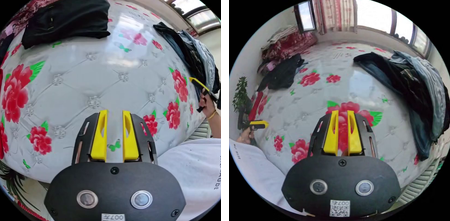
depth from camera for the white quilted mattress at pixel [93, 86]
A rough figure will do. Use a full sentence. The range from the camera to the white quilted mattress at pixel [93, 86] is 192mm.
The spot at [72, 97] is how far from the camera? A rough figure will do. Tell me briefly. Measured from the camera, the spot at [72, 97] is 177mm away.
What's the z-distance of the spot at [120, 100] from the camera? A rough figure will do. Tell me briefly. Measured from the camera, the spot at [120, 100] is 208mm away.
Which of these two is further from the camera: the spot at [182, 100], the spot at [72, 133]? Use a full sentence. Of the spot at [182, 100] and the spot at [72, 133], the one farther from the camera is the spot at [182, 100].
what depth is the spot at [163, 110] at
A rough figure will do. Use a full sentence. In this image, the depth of the spot at [163, 110] is roughly 245mm.
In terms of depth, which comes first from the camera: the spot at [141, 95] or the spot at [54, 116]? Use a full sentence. Between the spot at [141, 95] and the spot at [54, 116], the one more in the foreground is the spot at [54, 116].
